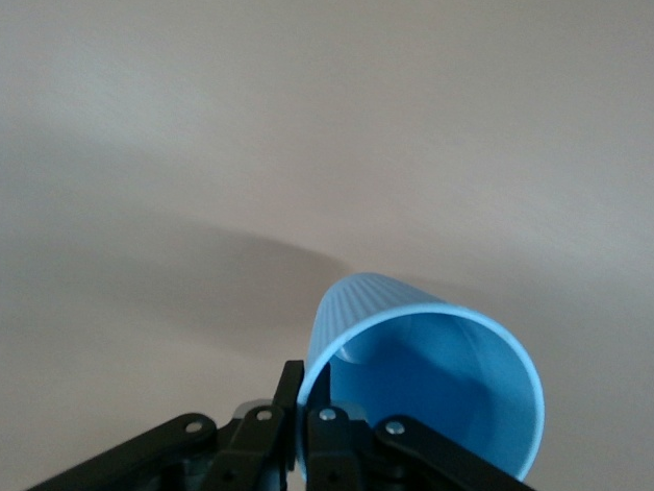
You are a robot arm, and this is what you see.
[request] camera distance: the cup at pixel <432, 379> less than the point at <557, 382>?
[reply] Yes
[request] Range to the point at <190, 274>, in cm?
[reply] About 28 cm.
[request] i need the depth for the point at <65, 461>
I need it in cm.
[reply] I'd say 29 cm.
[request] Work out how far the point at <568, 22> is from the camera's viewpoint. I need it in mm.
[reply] The point at <568, 22> sits about 257 mm away.
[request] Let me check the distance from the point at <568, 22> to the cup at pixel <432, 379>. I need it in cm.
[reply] Straight line: 24 cm.
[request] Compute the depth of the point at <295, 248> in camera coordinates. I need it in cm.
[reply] Close to 28 cm.
